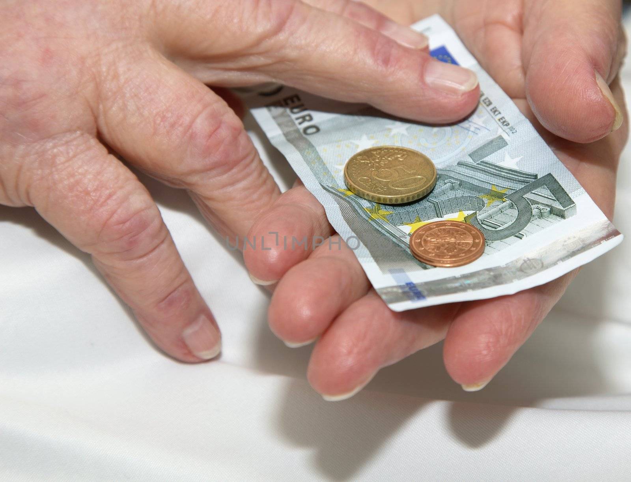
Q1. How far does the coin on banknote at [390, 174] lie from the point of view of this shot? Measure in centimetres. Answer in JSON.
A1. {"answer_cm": 24.6}

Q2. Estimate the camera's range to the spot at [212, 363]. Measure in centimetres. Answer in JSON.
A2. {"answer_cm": 25.1}

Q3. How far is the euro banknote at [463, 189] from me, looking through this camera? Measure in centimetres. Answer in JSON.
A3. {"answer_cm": 24.5}

